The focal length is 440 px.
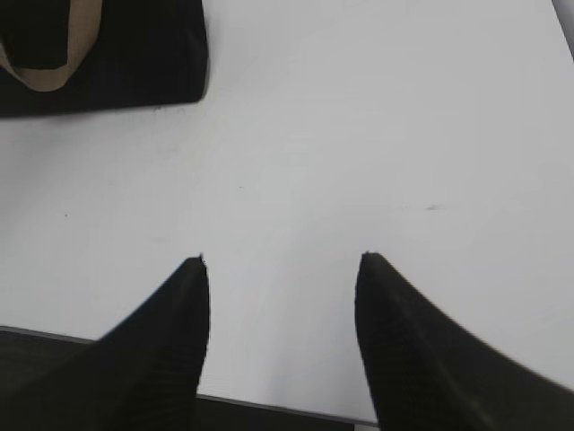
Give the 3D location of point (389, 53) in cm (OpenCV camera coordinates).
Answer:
(11.3, -16.4, 49.7)

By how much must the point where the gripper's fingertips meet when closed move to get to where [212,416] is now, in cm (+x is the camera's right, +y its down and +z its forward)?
(-5.0, 11.9, 17.4)

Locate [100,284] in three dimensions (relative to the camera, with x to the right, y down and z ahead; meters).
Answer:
(-0.145, 0.066, 0.342)

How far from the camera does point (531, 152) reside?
1.384ft

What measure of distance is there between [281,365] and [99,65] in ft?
1.003

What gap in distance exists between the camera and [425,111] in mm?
449

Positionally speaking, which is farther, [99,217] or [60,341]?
[99,217]

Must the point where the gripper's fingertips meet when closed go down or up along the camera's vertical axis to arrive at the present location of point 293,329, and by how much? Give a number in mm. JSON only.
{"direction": "down", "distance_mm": 71}

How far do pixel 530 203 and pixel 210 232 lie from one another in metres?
0.280

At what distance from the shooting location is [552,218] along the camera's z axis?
38.2 cm

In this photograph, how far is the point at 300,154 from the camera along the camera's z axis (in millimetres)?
416

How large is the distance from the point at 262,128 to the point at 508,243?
9.53 inches

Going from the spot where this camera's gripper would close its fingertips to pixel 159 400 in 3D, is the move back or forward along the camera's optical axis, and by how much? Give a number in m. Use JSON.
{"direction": "back", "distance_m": 0.046}

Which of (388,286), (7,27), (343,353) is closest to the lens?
(388,286)

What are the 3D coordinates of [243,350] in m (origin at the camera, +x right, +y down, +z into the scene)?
(-0.033, 0.109, 0.317)

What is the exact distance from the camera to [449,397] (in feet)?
0.206

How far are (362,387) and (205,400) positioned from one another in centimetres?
10.7

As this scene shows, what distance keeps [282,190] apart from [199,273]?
289mm

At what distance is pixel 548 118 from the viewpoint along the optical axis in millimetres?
446

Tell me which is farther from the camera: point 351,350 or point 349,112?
point 349,112

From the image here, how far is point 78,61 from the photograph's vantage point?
0.386 meters

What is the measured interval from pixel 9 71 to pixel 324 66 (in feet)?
0.980

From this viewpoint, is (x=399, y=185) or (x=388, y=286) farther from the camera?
(x=399, y=185)

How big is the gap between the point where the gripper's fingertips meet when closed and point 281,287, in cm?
22.6

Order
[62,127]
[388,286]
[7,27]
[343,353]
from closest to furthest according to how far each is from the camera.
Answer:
[388,286], [343,353], [7,27], [62,127]

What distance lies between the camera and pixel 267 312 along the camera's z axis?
0.332 m

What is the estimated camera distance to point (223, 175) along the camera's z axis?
40.1 centimetres
